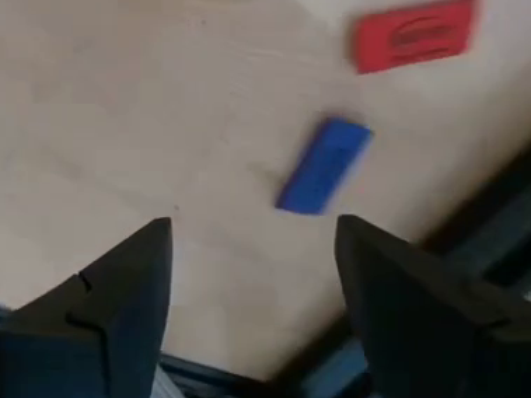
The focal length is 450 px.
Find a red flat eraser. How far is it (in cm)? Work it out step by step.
Position in the image: (414, 31)
Edge pixels: (351, 47), (475, 21)
Span in pixels = sqrt((475 - 351)^2 + (47 - 21)^2) = 127 px
Physical span ≈ 5.1 cm
Depth = focal length * physical span / span in pixels = 450 * 5.1 / 127 = 18.1 cm
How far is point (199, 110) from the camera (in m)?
0.178
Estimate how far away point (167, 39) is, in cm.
16.1
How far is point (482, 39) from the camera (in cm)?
18.2
